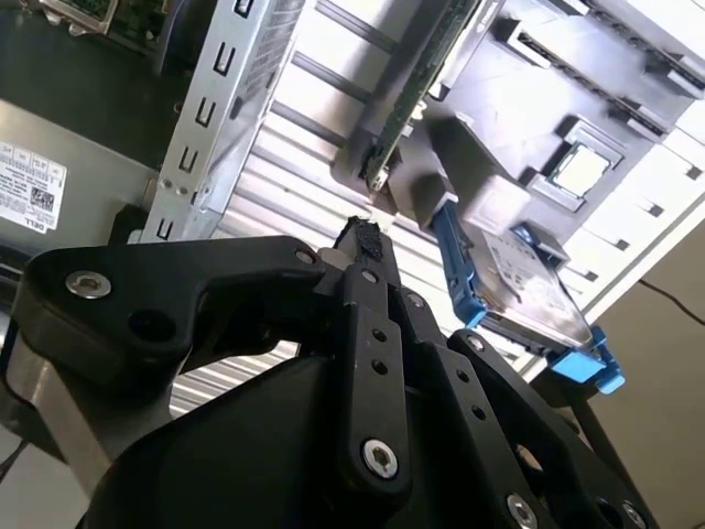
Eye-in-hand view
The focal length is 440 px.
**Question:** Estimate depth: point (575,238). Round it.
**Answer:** ~40 centimetres

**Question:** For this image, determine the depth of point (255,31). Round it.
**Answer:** ~16 centimetres

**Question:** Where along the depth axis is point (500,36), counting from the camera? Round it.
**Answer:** ~30 centimetres

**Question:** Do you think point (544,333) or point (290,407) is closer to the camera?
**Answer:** point (290,407)

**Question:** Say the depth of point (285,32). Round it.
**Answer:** ~23 centimetres

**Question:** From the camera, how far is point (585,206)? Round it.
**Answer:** ~37 centimetres

